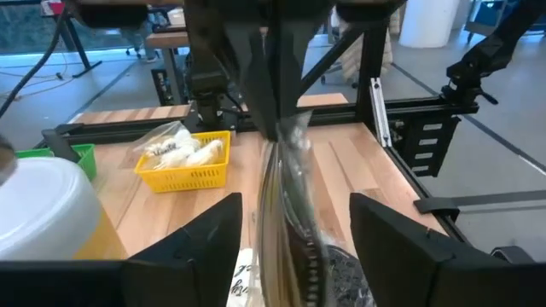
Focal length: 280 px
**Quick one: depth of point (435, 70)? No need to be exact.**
Looks like 326 centimetres.

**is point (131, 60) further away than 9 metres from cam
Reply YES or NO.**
NO

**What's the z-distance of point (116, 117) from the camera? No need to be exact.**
About 75 centimetres from the camera.

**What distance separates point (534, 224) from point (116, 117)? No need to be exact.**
Close to 196 centimetres.

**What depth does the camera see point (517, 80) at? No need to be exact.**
The depth is 306 centimetres.

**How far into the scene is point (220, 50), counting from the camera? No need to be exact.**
Roughly 14 centimetres from the viewpoint.

